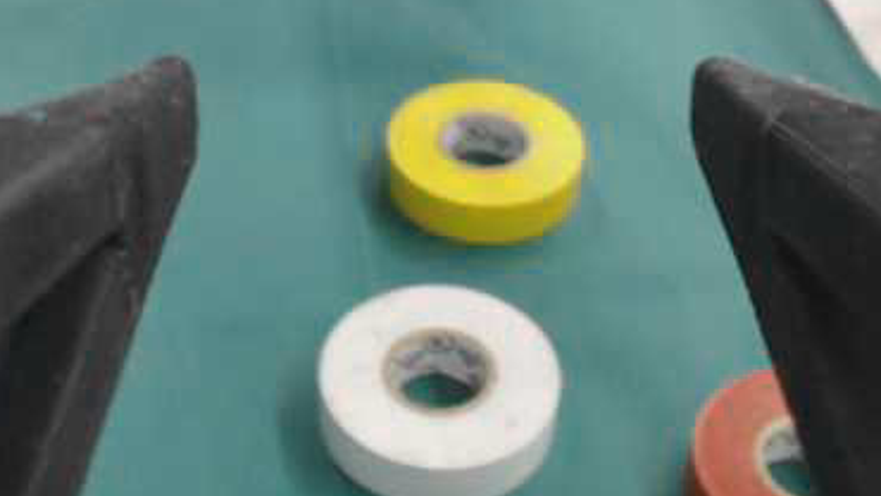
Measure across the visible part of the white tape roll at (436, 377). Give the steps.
Actual size ≈ 7.4 cm
Opposite edges: (320, 398), (558, 398)
Apparent size = 558 - 320 = 238 px
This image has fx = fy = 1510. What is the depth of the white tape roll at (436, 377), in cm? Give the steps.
Distance from the camera = focal length × actual size / apparent size = 1510 × 7.4 / 238 = 46.9 cm
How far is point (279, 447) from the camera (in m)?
0.47
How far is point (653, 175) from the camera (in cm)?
59.4
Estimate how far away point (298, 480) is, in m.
0.46
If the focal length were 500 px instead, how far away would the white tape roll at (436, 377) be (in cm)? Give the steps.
Distance from the camera = focal length × actual size / apparent size = 500 × 7.4 / 238 = 15.5 cm
